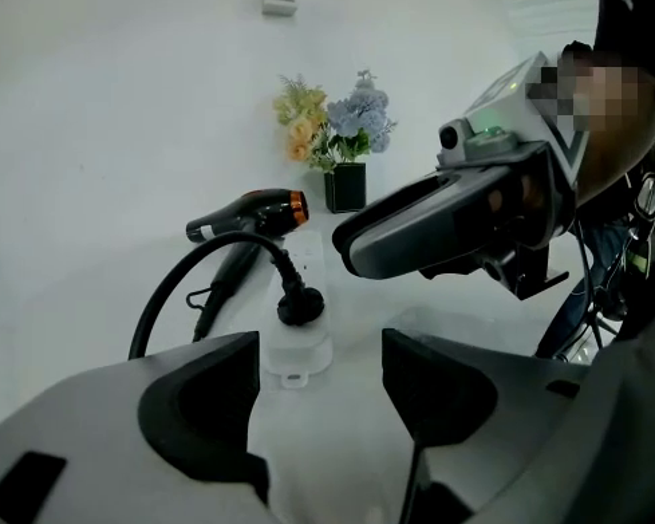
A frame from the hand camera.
1. Can you tell how far the surface at (287, 400) is from the camera?
Around 132 millimeters
2. What distance is the plug from the camera at?
Around 149 millimeters
3. Depth to the surface at (351, 294), please.
Around 232 millimeters
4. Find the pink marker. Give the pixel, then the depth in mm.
I don't see a pink marker.
